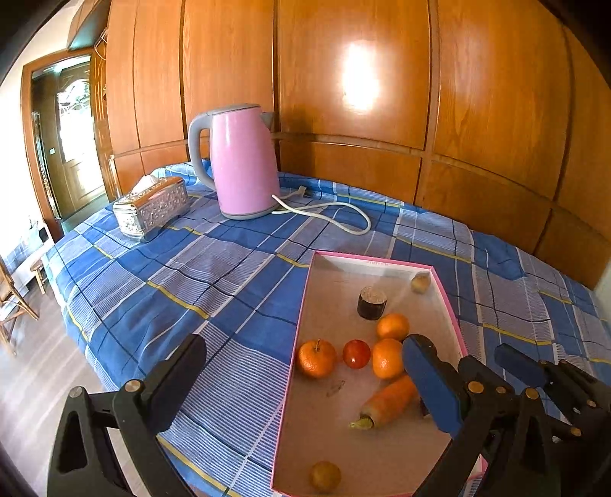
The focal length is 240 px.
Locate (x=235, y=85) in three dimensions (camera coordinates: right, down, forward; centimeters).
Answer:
(-19.0, -50.4, 49.2)

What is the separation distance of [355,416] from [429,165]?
1.686ft

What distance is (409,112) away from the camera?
1.284ft

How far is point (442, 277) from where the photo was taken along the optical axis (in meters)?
0.342

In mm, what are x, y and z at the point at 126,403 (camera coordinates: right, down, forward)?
(-60, 47, 52)

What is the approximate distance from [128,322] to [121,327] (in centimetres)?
1.4

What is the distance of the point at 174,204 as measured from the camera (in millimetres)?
479

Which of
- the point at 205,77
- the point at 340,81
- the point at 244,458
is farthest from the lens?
the point at 205,77

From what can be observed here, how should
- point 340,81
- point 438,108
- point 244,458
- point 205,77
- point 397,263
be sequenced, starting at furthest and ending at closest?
point 205,77
point 340,81
point 438,108
point 397,263
point 244,458

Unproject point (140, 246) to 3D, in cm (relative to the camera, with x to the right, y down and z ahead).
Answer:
(-34.7, -4.3, 41.2)

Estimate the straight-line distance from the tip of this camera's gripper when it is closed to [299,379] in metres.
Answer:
0.105

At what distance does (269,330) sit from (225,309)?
6.6cm

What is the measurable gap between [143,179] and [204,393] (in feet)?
1.582

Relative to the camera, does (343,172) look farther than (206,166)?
No

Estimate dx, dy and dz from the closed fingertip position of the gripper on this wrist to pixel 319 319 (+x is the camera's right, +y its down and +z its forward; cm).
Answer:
(1.9, 2.7, 14.1)

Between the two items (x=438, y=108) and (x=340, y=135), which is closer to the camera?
(x=438, y=108)

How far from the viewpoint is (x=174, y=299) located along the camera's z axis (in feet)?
0.965

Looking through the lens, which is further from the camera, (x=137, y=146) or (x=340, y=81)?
(x=137, y=146)

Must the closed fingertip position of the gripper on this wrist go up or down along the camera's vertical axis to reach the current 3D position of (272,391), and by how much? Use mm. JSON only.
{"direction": "down", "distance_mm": 86}

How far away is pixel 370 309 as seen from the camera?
10.33 inches

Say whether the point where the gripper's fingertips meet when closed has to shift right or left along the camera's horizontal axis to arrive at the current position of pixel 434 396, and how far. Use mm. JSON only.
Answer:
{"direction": "right", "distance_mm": 51}

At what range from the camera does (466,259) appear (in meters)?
0.373

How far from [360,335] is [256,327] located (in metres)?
0.121

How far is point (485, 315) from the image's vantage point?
10.81 inches

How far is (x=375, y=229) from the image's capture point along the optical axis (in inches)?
17.38

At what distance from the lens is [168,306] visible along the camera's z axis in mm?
281

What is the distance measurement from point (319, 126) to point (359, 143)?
108mm
